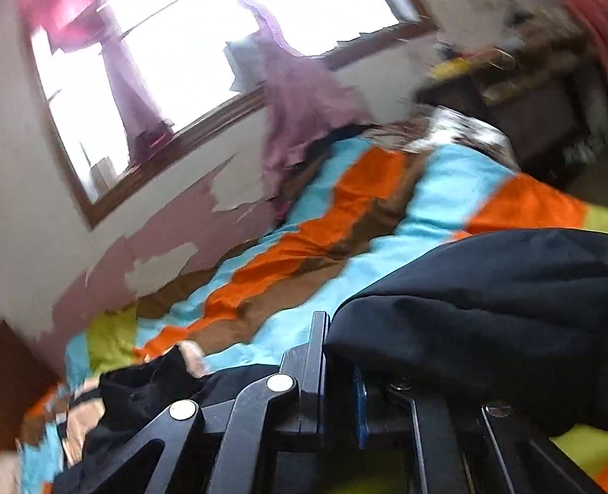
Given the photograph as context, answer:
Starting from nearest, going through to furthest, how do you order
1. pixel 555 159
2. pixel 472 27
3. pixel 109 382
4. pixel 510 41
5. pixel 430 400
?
pixel 430 400 → pixel 109 382 → pixel 510 41 → pixel 472 27 → pixel 555 159

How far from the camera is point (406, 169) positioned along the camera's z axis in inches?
29.16

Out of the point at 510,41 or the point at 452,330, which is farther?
the point at 510,41

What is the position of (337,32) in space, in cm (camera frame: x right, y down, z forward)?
(12.0, -92.2, 111.2)

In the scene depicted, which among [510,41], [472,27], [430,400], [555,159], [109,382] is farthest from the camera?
[555,159]

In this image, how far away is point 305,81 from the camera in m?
1.00

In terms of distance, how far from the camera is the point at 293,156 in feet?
3.56

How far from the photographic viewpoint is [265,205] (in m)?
1.18

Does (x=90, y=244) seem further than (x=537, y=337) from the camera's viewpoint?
Yes

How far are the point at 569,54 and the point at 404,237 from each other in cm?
116.8

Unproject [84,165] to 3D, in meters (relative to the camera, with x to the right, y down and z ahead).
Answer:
(-0.965, -0.339, 1.076)

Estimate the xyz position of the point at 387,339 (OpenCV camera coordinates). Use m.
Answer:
(0.021, 0.025, 0.078)

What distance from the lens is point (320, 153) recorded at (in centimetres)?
102.4

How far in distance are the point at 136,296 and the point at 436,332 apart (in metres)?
1.38

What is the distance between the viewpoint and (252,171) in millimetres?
1146

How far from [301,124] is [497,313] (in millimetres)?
1066

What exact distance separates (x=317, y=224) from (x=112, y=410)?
2.241 feet

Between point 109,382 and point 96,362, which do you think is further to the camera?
point 96,362

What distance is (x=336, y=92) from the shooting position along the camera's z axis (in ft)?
3.42

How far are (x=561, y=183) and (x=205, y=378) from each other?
1674mm

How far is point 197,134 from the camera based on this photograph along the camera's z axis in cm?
108.7

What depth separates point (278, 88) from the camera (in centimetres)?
101.0

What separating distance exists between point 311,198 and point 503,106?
705mm
